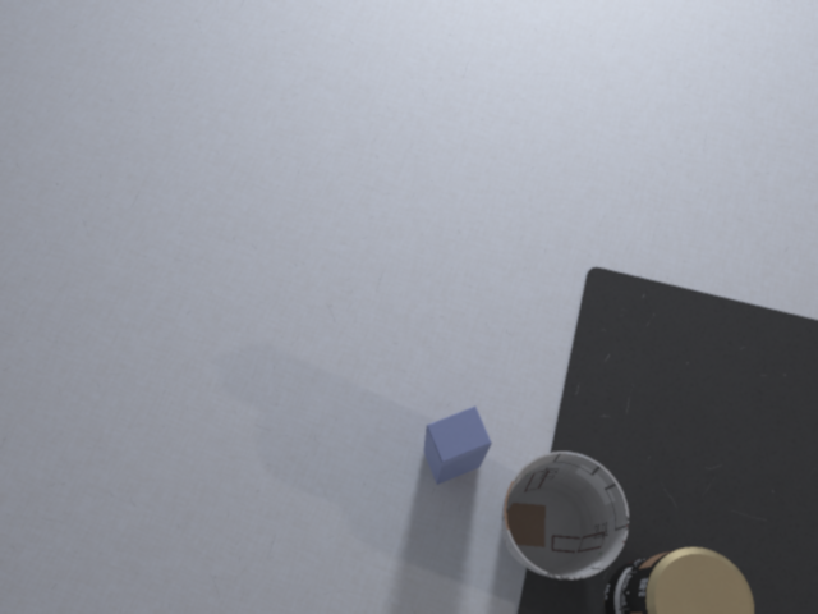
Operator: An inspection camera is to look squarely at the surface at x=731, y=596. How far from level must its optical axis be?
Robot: 90 degrees
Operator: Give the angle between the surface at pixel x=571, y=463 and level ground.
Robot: 86 degrees
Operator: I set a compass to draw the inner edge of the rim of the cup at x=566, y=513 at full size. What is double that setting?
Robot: 7.9 centimeters
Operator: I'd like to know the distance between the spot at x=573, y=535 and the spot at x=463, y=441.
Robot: 14.0 centimeters
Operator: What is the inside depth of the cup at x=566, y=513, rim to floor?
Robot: 10.1 centimeters
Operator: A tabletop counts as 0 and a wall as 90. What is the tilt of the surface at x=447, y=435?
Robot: 0 degrees
